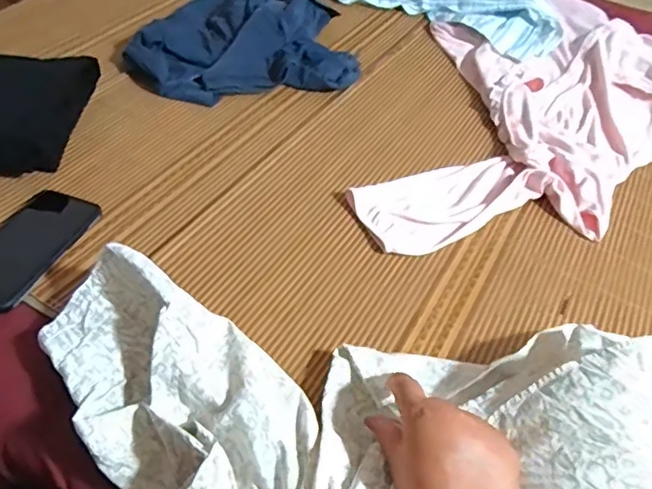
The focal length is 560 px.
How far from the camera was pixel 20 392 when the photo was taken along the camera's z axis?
47.1 cm

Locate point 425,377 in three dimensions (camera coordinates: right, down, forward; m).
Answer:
(0.088, 0.119, 0.515)

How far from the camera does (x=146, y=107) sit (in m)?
0.76

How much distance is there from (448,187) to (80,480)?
1.691 feet

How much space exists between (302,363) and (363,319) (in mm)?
84

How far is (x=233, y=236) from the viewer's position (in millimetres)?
628

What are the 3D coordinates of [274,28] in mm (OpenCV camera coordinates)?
(-79, -330, 848)

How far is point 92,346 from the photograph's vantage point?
472mm

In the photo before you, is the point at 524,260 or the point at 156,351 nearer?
the point at 156,351

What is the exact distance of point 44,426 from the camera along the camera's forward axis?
0.46 meters

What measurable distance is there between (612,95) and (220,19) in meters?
0.64

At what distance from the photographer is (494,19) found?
1.00 metres

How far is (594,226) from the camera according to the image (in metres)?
0.69

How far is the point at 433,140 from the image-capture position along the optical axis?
806mm

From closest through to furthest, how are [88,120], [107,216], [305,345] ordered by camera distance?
1. [305,345]
2. [107,216]
3. [88,120]

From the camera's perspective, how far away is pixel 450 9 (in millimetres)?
1032

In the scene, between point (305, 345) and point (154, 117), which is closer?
point (305, 345)

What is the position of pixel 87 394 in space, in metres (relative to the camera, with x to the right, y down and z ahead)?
(-0.189, 0.119, 0.439)

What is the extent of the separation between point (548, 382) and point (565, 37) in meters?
0.78

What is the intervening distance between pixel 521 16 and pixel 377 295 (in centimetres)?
69.0

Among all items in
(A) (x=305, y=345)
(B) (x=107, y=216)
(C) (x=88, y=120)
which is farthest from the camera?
(C) (x=88, y=120)

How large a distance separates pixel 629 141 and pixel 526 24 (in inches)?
11.64

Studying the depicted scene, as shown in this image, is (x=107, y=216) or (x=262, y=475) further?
(x=107, y=216)
